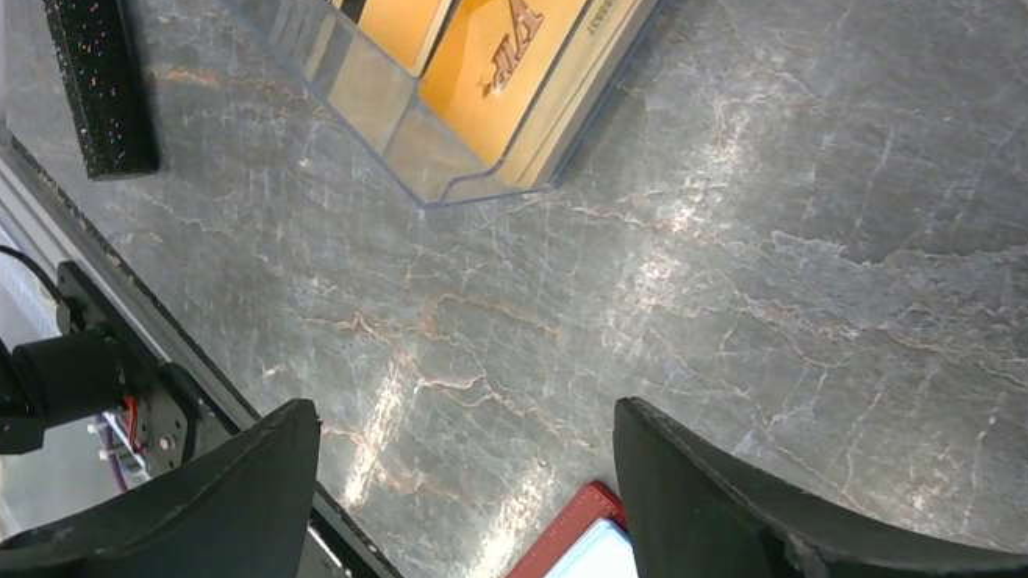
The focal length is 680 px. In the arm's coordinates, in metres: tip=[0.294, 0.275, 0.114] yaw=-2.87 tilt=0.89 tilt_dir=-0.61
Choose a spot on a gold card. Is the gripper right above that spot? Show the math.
Gold card: at (517, 11)
Spot straight below the gripper: (662, 325)
Offset right in the image ≈ -0.046 m
Offset up in the image ≈ 0.101 m
Image right, in the arm's axes = (cos(yaw), sin(yaw)) = (cos(-2.87), sin(-2.87)) = (-0.963, -0.268)
Image up, in the arm's axes = (-sin(yaw), cos(yaw)) = (0.268, -0.963)
Move = offset right * image right + offset up * image up = -0.046 * (-0.963, -0.268) + 0.101 * (0.268, -0.963) = (0.071, -0.085) m
New position = tip + move = (0.294, 0.275) + (0.071, -0.085) = (0.365, 0.190) m
Length of the move = sqrt(0.071^2 + (-0.085)^2) = 0.111 m
Lined up (within 0.02 m)? 0.111 >= 0.02, so no
